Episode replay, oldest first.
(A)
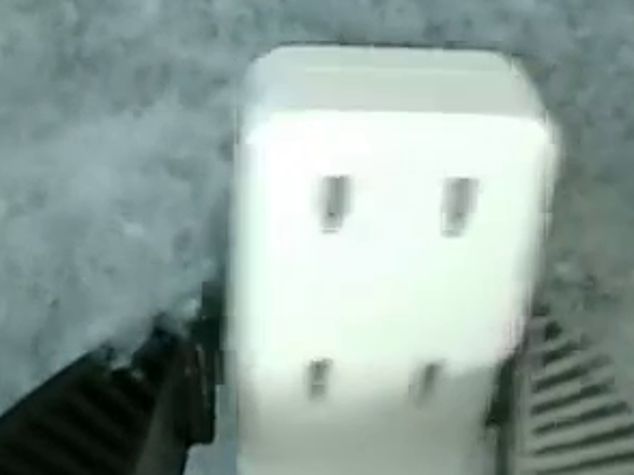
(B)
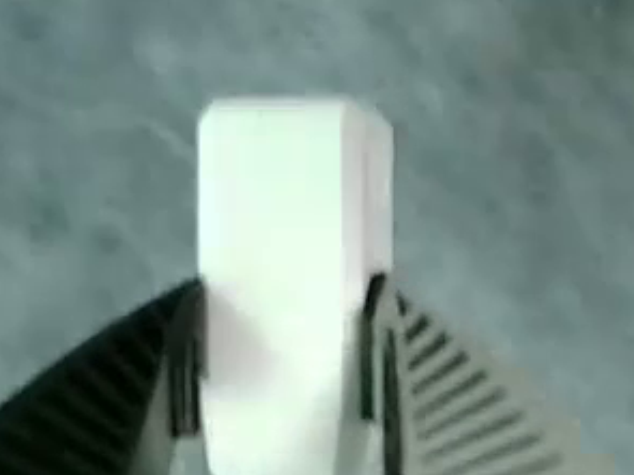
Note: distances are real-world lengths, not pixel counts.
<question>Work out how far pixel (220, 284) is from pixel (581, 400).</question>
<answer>~99mm</answer>
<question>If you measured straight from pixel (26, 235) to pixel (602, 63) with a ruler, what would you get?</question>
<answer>~108mm</answer>
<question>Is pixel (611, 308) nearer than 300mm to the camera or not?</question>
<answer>Yes</answer>
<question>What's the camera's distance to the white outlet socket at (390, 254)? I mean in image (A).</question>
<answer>~101mm</answer>
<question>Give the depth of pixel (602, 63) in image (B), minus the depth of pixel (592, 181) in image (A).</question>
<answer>44mm</answer>
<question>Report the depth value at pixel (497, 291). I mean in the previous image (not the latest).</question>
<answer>~104mm</answer>
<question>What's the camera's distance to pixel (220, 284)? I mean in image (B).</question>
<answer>~127mm</answer>
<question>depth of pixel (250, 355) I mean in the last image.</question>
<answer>~127mm</answer>
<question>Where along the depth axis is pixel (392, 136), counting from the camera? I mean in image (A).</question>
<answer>~93mm</answer>
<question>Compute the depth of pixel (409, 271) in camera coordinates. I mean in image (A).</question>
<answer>~102mm</answer>
